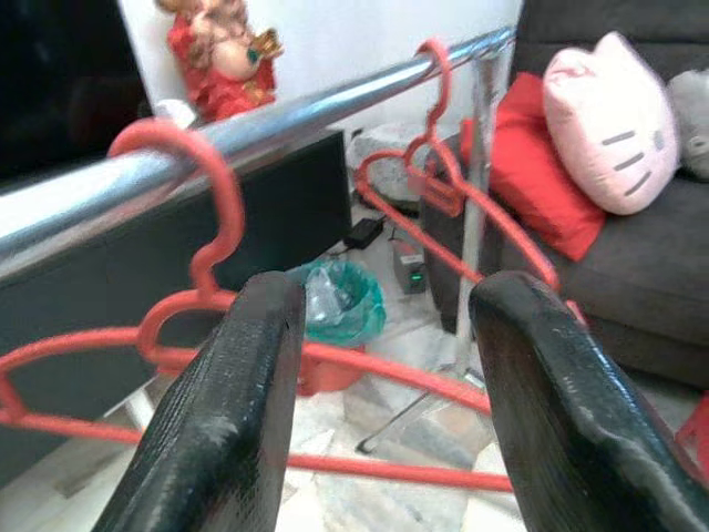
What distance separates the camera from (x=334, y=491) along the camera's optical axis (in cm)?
91.6

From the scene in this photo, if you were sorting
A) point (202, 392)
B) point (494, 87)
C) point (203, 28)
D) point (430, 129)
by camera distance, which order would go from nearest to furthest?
point (202, 392) < point (430, 129) < point (494, 87) < point (203, 28)

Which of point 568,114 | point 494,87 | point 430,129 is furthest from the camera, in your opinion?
point 568,114

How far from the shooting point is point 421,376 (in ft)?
0.668

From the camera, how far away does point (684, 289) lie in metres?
0.858

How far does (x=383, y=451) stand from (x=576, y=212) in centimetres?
65.2

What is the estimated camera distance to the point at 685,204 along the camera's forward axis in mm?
917

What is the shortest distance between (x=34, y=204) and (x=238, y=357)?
0.108m

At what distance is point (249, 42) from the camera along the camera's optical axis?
116.4 cm

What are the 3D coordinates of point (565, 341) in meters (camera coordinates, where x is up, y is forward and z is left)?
(-0.012, 0.067, -0.031)

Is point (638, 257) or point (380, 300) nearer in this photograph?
point (638, 257)

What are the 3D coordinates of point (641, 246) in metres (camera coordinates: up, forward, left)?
(0.038, 0.885, -0.565)

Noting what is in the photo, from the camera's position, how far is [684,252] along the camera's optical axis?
0.856 meters

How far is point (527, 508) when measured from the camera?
0.251 feet

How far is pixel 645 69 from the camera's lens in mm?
933

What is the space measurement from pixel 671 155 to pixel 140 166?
3.446 ft

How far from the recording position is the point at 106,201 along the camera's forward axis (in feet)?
0.480

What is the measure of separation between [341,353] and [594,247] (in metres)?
0.872

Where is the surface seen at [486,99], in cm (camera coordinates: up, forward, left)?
(19.0, 50.7, -14.6)

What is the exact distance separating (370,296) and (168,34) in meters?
0.798

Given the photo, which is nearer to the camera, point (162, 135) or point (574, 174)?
point (162, 135)

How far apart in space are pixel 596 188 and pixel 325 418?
779 mm

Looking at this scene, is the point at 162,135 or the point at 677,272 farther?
the point at 677,272
